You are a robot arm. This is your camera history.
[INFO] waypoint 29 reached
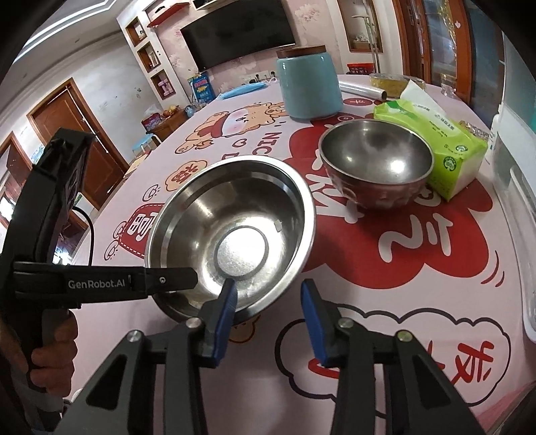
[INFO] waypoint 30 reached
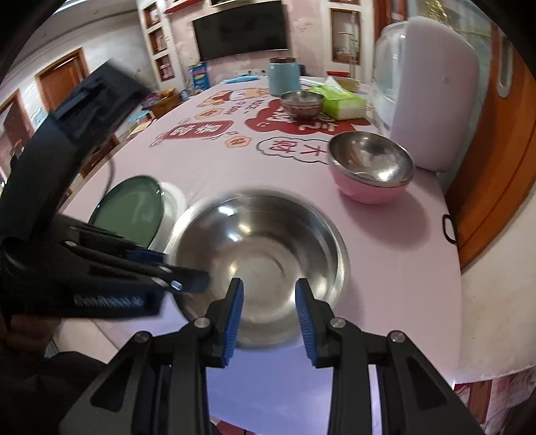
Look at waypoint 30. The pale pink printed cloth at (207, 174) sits 34 cm from the camera.
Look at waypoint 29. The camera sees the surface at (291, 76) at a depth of 26 cm.
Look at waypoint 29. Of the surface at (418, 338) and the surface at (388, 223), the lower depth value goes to the surface at (418, 338).
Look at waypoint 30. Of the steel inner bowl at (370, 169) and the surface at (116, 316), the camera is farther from the steel inner bowl at (370, 169).
